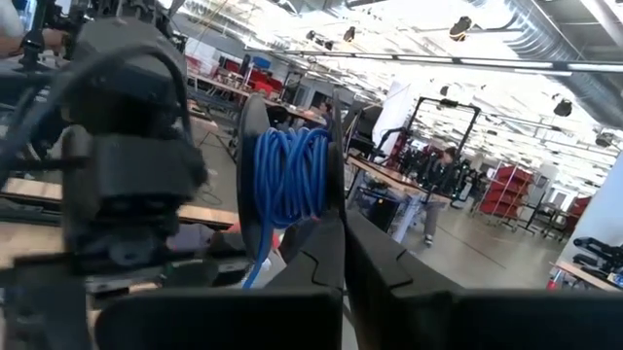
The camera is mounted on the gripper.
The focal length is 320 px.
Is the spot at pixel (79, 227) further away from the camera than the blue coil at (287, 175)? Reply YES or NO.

YES

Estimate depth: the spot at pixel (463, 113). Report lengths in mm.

3689 millimetres

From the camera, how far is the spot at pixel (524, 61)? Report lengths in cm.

387.3 centimetres

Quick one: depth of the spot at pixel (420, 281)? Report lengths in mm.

60 millimetres

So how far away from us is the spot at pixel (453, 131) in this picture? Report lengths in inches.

149.7 inches

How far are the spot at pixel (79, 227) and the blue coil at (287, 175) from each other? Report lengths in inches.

5.1 inches

